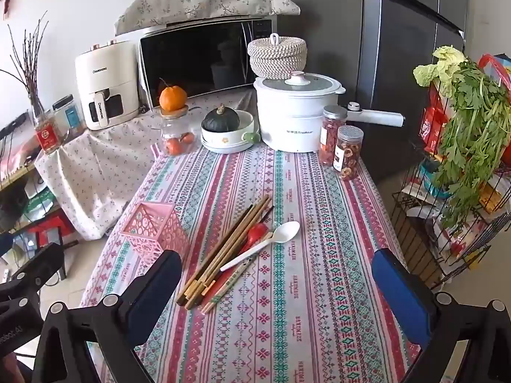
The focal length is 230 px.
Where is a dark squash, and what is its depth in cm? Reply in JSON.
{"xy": [221, 120], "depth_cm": 57.4}
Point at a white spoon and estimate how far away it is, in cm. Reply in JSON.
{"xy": [287, 230], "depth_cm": 40.5}
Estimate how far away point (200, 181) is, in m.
0.530
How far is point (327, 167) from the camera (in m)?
0.566
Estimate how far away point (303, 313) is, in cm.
29.1
